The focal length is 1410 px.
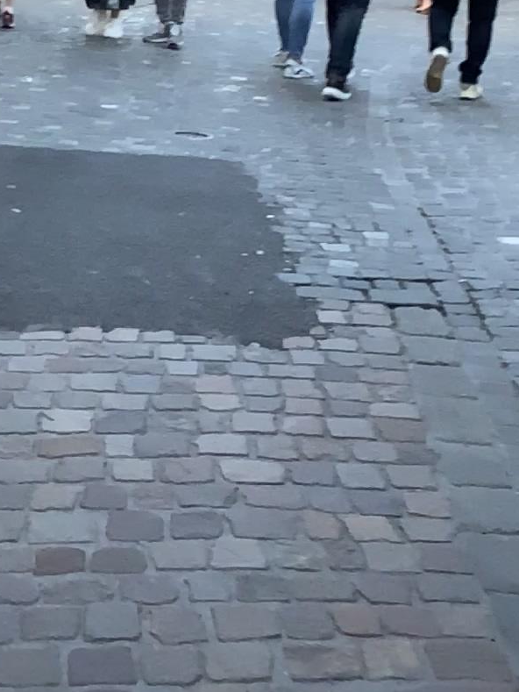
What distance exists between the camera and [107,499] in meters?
2.72

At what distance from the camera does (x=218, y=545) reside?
258cm

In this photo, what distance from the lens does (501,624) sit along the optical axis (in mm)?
2409

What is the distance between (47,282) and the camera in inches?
155

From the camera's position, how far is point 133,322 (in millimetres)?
3706

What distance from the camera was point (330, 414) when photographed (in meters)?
3.22

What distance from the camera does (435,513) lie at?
2.78 meters
